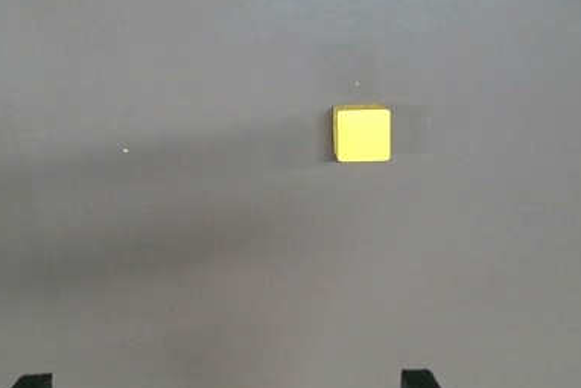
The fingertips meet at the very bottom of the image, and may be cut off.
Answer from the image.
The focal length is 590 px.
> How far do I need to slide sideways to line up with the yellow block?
right: 104 mm
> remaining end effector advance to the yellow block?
around 391 mm
